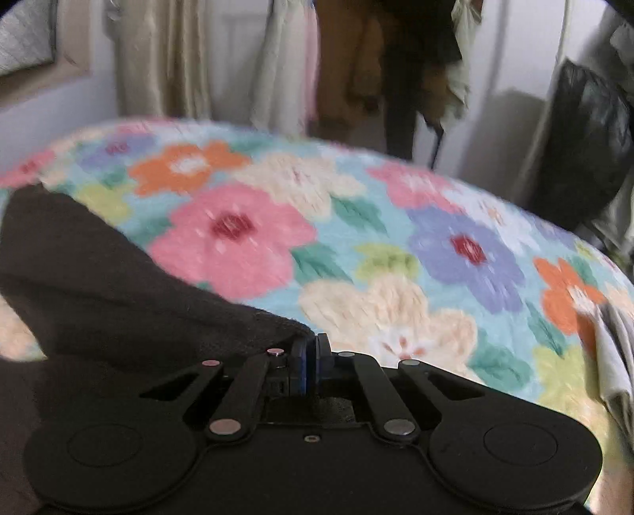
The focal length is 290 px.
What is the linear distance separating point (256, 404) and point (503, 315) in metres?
0.246

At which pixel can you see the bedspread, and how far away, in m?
(396, 258), 0.261 m

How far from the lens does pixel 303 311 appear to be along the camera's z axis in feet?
0.671

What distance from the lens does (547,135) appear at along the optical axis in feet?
1.767

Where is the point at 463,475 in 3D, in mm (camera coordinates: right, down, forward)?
(27, 35, 38)

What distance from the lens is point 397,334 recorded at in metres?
0.200

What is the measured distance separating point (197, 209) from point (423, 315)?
23.4cm

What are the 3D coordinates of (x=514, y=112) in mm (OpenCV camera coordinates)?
(687, -552, 708)

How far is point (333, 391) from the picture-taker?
0.325ft

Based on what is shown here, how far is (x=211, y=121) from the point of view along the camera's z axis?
1.036 meters

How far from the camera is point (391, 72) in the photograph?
565 millimetres

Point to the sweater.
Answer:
[99,277]

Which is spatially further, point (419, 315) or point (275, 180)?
point (275, 180)

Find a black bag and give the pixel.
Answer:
(587, 151)

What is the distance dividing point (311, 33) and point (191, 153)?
0.438 meters

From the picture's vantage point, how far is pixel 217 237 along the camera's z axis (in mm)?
249

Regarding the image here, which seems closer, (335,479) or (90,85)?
(335,479)

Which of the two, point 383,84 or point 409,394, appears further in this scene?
point 383,84

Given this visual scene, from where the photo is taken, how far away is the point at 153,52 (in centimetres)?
65.3

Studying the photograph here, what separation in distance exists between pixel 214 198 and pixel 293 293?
0.156m
